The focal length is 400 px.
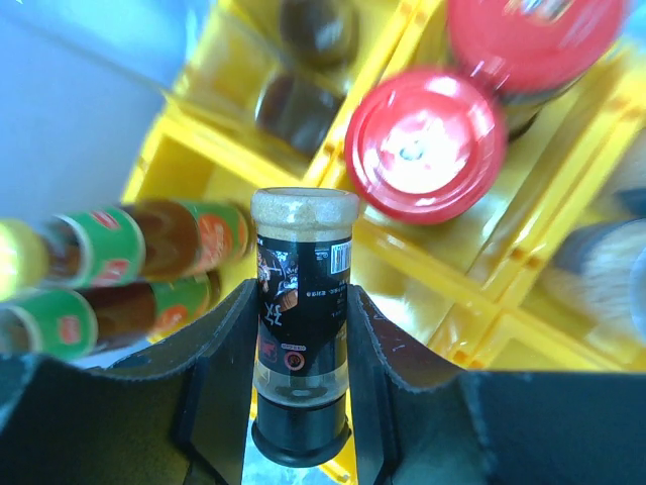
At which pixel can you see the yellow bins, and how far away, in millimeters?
(424, 271), 219 millimeters

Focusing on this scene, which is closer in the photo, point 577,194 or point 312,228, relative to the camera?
point 312,228

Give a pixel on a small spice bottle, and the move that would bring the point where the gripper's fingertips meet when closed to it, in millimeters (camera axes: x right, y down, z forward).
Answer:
(302, 338), offset (-1, 15, -11)

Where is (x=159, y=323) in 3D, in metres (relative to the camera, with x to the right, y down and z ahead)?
(-0.110, 0.054, 0.269)

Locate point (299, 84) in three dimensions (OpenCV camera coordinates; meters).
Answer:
(-0.016, -0.115, 0.282)

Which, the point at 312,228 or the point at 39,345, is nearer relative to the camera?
the point at 312,228

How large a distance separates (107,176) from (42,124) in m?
0.061

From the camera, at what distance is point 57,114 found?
10.43 inches

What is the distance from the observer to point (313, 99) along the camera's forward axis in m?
0.282

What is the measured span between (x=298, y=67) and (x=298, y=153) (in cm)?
6.4

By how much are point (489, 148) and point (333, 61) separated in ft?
0.579

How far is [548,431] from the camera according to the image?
3.1 centimetres

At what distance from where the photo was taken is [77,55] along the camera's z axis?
0.272 metres

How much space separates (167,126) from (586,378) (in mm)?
268

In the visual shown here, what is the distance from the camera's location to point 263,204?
0.132m

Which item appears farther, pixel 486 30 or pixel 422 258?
pixel 422 258

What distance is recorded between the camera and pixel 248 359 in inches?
4.42

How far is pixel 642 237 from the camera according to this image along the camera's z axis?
0.176 metres

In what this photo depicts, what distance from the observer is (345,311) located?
14.7cm

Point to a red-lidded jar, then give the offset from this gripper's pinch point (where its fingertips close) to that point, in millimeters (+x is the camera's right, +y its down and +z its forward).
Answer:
[425, 143], offset (49, -60, 14)
